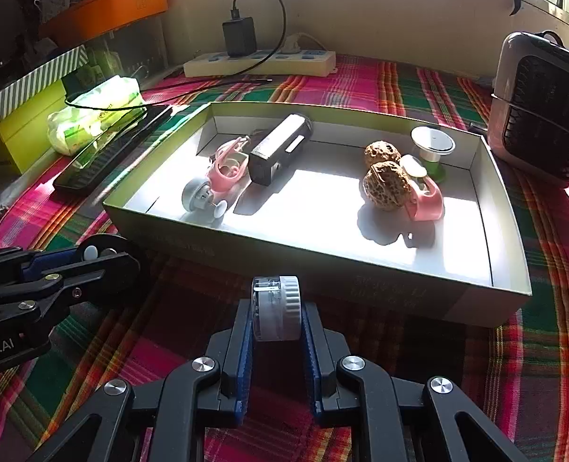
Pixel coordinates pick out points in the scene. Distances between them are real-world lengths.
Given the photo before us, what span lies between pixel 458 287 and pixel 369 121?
0.507 ft

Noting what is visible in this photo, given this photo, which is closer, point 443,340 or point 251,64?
point 443,340

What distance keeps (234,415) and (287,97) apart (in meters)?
0.333

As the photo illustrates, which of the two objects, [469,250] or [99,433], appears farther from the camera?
[469,250]

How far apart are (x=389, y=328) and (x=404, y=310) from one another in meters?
0.012

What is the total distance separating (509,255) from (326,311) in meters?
0.108

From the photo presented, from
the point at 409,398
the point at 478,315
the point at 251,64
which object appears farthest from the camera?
the point at 251,64

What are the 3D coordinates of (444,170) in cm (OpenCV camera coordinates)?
(12.9, -4.9, 20.4)

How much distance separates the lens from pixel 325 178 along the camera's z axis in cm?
21.0

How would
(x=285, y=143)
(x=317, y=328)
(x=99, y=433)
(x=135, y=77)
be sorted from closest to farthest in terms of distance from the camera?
1. (x=99, y=433)
2. (x=317, y=328)
3. (x=285, y=143)
4. (x=135, y=77)

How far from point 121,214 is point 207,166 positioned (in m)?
0.095

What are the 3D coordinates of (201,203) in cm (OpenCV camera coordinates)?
(-5.4, -1.8, 18.2)

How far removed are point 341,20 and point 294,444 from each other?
576mm

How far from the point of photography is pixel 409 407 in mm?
62

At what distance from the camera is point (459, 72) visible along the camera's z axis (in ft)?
1.319

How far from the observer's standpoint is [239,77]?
1.334ft

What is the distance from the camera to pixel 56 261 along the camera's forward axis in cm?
12.5

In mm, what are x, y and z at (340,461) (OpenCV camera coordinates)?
(25, 97, 92)

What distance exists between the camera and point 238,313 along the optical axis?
107mm

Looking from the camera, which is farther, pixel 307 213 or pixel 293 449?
pixel 307 213

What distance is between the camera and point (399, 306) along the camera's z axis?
130 millimetres

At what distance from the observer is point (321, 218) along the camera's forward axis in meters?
0.183

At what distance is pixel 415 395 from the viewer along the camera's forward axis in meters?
0.066
